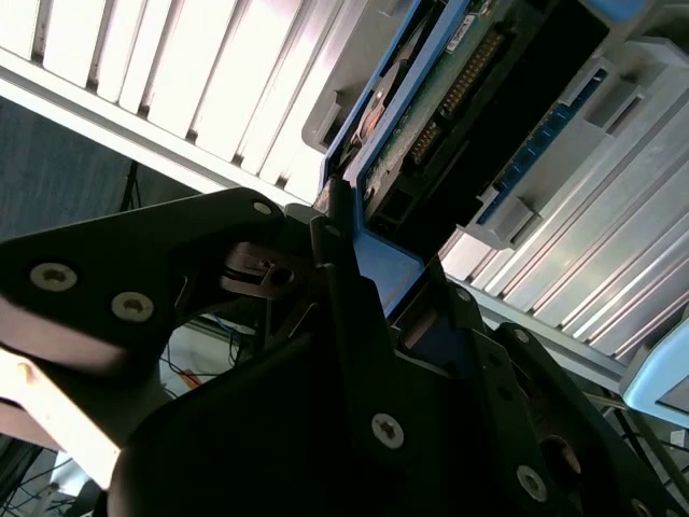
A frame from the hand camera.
Operator: What is the direct line distance between point (103,138) and point (167,130)? I need it in mm.
Robot: It comes to 53 millimetres.
Operator: What is the direct line distance between point (494,287) and point (617,297)? I need it in mm.
Robot: It comes to 125 millimetres.
Operator: What is the direct line distance between point (67,304) and point (403,214)? I need it in mm.
Robot: It comes to 94 millimetres.
Operator: Point (403,214) or point (103,138), which one's closer?
Robot: Point (403,214) is nearer the lens.
